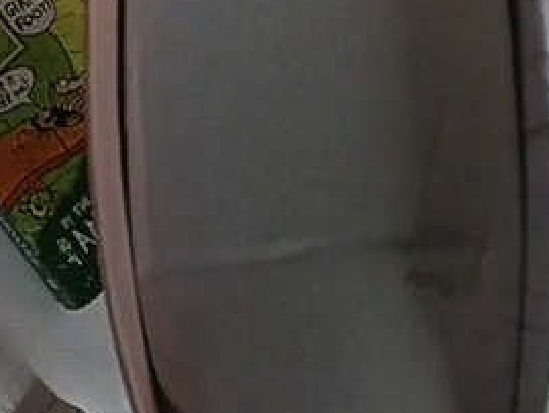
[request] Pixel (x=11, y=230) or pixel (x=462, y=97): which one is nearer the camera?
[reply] Pixel (x=462, y=97), I think.
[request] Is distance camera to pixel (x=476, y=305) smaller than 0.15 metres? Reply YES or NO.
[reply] YES
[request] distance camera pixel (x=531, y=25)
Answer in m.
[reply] That's 0.067 metres.
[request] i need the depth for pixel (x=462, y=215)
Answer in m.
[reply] The camera is 0.068 metres from pixel (x=462, y=215).
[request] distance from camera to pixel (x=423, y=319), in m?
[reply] Its depth is about 0.068 metres.
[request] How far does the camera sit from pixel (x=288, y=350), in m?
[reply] 0.071 metres, roughly.
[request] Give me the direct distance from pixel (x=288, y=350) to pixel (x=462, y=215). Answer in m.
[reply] Around 0.022 metres.
